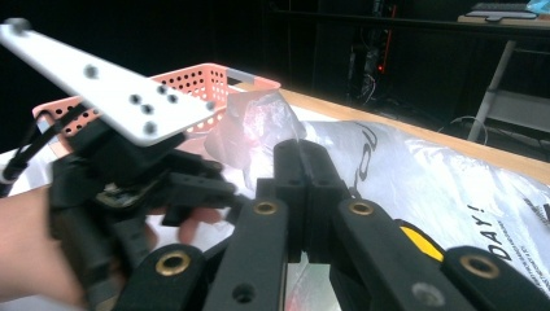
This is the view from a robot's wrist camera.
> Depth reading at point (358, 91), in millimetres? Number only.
1859
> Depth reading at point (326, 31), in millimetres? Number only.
1525
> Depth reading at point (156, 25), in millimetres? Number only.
1134
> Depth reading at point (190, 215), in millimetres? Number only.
213
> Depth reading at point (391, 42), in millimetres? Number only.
1803
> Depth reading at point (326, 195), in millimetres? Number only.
82
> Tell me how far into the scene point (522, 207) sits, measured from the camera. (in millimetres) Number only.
285
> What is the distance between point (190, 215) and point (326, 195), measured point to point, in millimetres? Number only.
157
